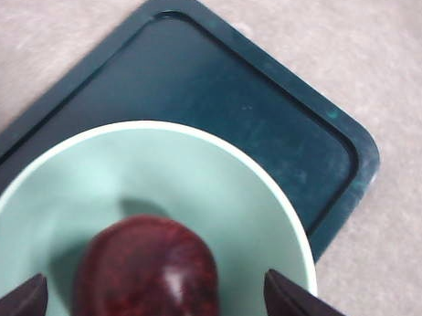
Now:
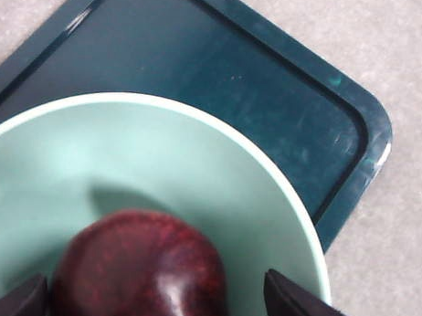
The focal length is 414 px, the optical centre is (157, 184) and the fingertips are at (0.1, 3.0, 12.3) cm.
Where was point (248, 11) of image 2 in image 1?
[259, 51]
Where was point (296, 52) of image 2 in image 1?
[299, 88]
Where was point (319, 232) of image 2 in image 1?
[313, 243]
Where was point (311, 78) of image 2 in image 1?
[311, 111]
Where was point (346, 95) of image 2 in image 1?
[341, 126]
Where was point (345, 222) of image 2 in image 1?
[336, 235]
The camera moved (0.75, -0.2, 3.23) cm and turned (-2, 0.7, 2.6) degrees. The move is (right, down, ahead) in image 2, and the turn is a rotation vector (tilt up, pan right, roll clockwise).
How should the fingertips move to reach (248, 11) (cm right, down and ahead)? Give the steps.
Same point in image 1: (259, 51)
Lens distortion: small
With the camera's turn undone = (259, 51) rotated by (2, -0.7, -2.6) degrees = (248, 31)
Disparity in y = 31 − 11 = 20 px
Pixels from centre = 31 − 184 = -153 px
Depth = (focal length × move down − pixels from centre × move ahead) ÷ disparity = (414 × (-0.2) − (-153) × 3.23) ÷ 20 = (-82.8 − (-494.19)) ÷ 20 = 411.39 ÷ 20 = 20.6 cm
Right of the camera = (x − centre x) × depth ÷ focal length = (248 − 157) × 20.6 ÷ 414 = 4.5 cm
Down from the camera = (y − centre y) × depth ÷ focal length = (11 − 184) × 20.6 ÷ 414 = -8.6 cm
Offset = (right, down, depth) − fingertips = (4.5, -8.6, 20.6) − (0.1, 3.0, 12.3) = (4.4, -11.6, 8.3) cm
Between the fingers? no
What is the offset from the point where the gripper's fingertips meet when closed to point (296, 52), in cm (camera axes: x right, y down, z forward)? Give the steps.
Same point in image 1: (299, 88)
Lens distortion: small
With the camera's turn undone = (299, 88) rotated by (2, -0.7, -2.6) degrees = (290, 67)
Disparity in y = 67 − 52 = 15 px
Pixels from centre = 67 − 184 = -117 px
Depth = (focal length × move down − pixels from centre × move ahead) ÷ disparity = (414 × (-0.2) − (-117) × 3.23) ÷ 15 = (-82.8 − (-377.91)) ÷ 15 = 295.11 ÷ 15 = 19.7 cm
Right of the camera = (x − centre x) × depth ÷ focal length = (296 − 157) × 19.7 ÷ 414 = 6.6 cm
Down from the camera = (y − centre y) × depth ÷ focal length = (52 − 184) × 19.7 ÷ 414 = -6.3 cm
Offset = (right, down, depth) − fingertips = (6.6, -6.3, 19.7) − (0.1, 3.0, 12.3) = (6.5, -9.3, 7.4) cm
Between the fingers? no
